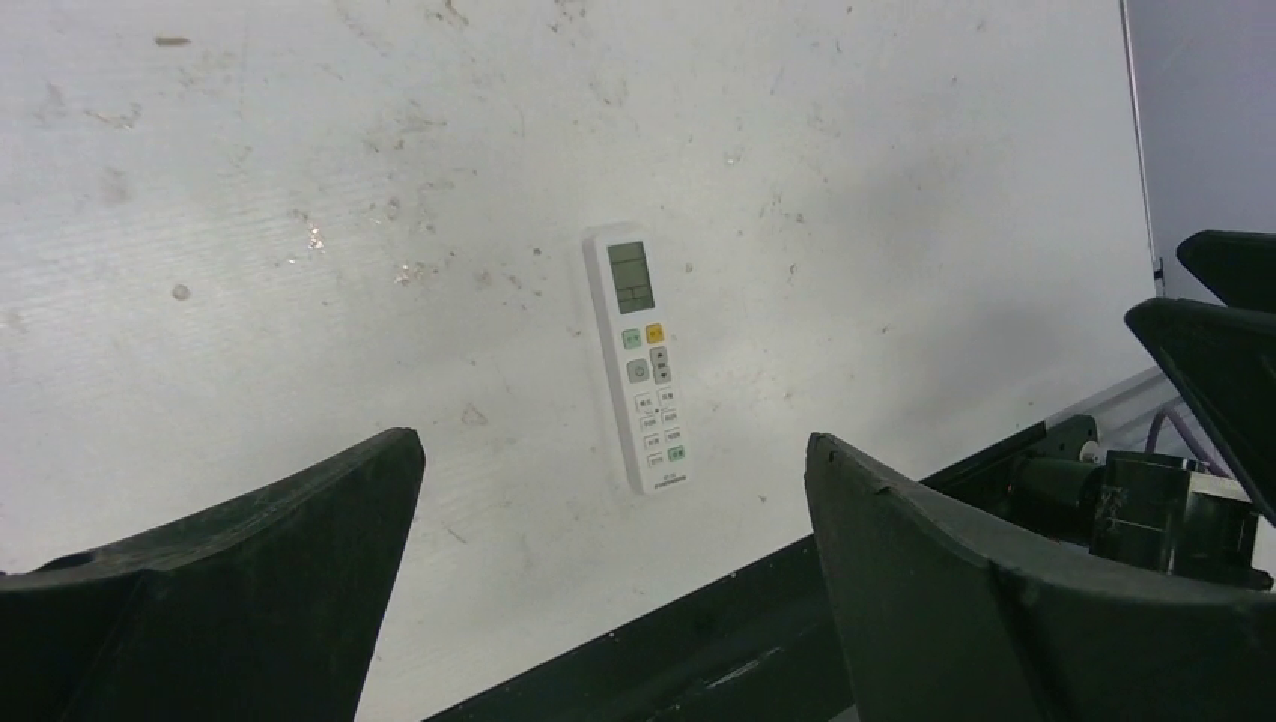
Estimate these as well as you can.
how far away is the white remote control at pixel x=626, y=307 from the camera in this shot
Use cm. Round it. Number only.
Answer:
36
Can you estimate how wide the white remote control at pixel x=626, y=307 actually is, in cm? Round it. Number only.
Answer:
4
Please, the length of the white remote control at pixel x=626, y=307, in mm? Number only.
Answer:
152
